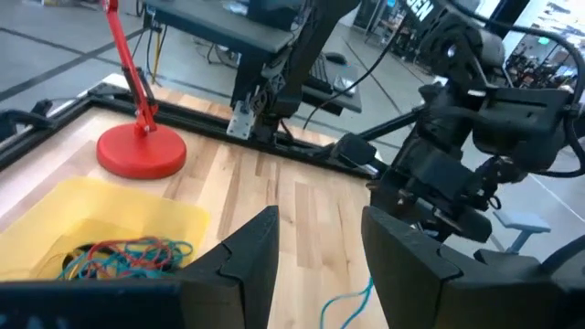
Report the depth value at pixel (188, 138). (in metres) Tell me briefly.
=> Seen from the camera, pixel (188, 138) lies at a depth of 0.639 m.
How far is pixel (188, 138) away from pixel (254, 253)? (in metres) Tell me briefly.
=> The 3D distance between pixel (188, 138) and pixel (254, 253) comes to 0.618 m.
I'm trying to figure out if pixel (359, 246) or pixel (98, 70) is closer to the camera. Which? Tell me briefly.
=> Of pixel (98, 70) and pixel (359, 246), the one nearer the lens is pixel (359, 246).
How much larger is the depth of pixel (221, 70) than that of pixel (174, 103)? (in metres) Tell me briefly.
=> The front-to-back separation from pixel (174, 103) back to pixel (221, 70) is 2.621 m.
